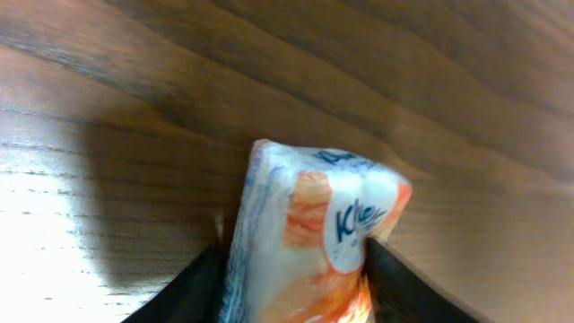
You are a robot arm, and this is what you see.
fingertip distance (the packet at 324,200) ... 1.4in.
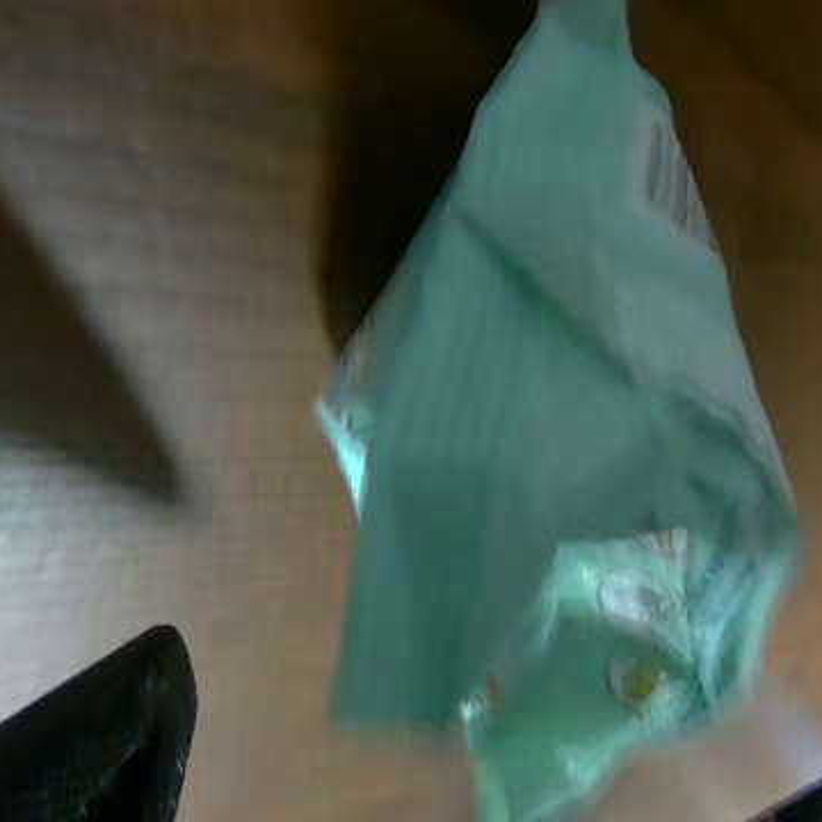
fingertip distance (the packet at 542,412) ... 1.6in.
